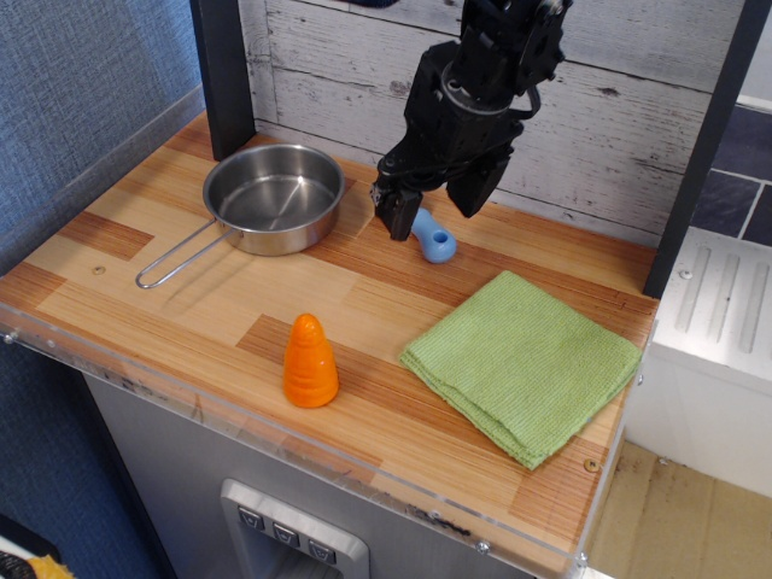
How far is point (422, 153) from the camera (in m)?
0.413
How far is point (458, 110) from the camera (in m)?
0.379
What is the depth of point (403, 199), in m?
0.414
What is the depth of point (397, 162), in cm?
40.5
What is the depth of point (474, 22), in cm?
35.8
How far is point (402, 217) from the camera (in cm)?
42.8
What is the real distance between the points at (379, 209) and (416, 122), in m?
0.061
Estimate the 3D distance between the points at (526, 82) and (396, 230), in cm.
12.0
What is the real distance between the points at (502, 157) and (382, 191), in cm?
8.2
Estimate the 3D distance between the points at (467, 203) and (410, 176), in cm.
7.4
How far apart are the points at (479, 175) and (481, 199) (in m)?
0.020
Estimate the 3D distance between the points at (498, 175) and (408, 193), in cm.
7.2
